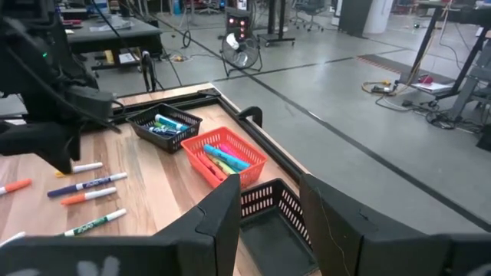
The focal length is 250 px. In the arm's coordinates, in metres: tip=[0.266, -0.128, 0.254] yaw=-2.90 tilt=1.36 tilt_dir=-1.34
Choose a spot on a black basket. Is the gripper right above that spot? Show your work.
Black basket: pixel (265, 218)
Going straight down, the gripper lands: below the image
Error right in the image ~ 0.037 m
Error up in the image ~ 0.202 m
Image right, in the arm's axes = (cos(yaw), sin(yaw)) = (cos(-2.90), sin(-2.90)) = (-0.971, -0.239)
Image up, in the arm's axes = (-sin(yaw), cos(yaw)) = (0.239, -0.971)
Move = error right * image right + error up * image up = 0.037 * (-0.971, -0.239) + 0.202 * (0.239, -0.971) = (0.012, -0.205) m
Goal = tip + move = (0.266, -0.128) + (0.012, -0.205) = (0.278, -0.333) m
Length of the move = sqrt(0.012**2 + (-0.205)**2) = 0.205 m
Lined up (within 0.02 m)? 0.205 >= 0.02, so no
